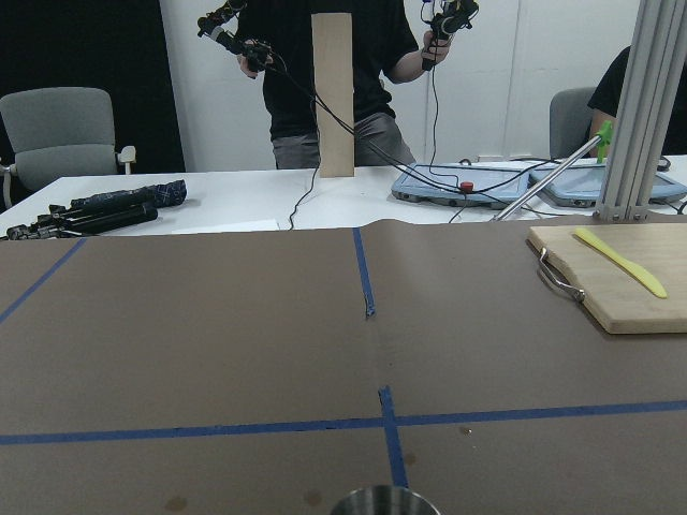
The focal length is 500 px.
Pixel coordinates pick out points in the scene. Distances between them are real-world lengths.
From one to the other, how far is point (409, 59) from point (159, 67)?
126.0cm

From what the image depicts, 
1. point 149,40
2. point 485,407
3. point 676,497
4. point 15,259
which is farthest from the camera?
point 149,40

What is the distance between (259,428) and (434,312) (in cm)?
23.1

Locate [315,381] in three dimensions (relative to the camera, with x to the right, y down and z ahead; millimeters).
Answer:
(-26, 107, 440)

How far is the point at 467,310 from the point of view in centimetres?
53.8

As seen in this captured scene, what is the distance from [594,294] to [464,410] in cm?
22.3

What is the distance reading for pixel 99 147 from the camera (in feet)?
7.359

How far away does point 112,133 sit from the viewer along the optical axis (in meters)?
2.267

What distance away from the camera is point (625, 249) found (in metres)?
0.619

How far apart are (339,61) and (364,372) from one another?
96.3cm

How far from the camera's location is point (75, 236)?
3.069 feet

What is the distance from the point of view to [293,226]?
1032 millimetres

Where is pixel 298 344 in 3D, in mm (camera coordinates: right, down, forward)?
(-44, 83, 490)

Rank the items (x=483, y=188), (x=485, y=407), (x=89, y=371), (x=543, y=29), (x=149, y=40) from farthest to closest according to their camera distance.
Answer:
(x=543, y=29)
(x=149, y=40)
(x=483, y=188)
(x=89, y=371)
(x=485, y=407)

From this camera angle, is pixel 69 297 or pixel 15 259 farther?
pixel 15 259

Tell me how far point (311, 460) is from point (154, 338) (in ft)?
0.761

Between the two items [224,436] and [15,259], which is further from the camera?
[15,259]

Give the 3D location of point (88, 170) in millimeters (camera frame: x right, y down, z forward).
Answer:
(-1134, -401, 2213)

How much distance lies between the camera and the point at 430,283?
591 millimetres

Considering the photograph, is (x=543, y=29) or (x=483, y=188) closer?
(x=483, y=188)

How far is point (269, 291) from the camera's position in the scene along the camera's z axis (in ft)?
1.919

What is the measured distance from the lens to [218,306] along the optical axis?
558 mm

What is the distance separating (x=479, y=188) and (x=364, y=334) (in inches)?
28.52
